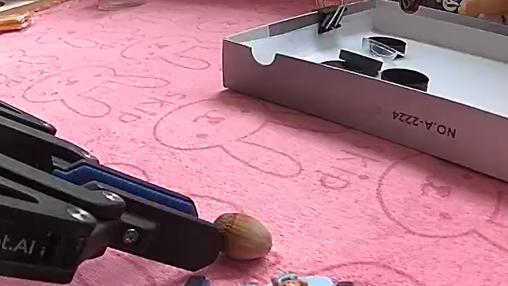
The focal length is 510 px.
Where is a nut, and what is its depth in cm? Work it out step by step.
Location: (247, 236)
Edges: (243, 212), (243, 260)
Size in pixels = 260 - 212 = 48 px
Actual size: about 1.8 cm
Depth = focal length * actual size / size in pixels = 510 * 1.8 / 48 = 19.1 cm
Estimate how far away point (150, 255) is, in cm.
16.4
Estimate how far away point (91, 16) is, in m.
0.58
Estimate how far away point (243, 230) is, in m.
0.19
